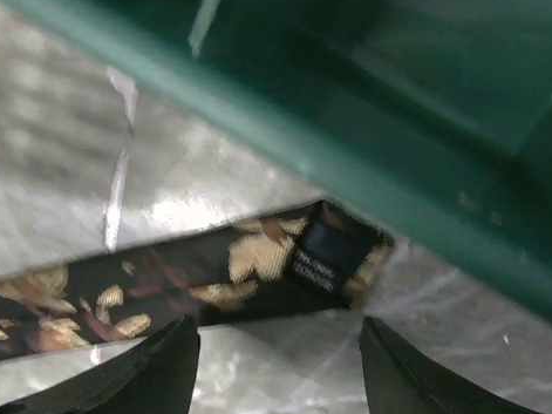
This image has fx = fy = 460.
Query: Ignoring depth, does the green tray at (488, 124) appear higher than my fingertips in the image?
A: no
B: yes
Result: B
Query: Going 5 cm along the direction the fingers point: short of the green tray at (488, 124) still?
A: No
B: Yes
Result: A
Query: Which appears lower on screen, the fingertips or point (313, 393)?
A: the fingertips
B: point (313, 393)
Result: B
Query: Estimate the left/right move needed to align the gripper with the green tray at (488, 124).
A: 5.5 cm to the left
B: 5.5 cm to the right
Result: B
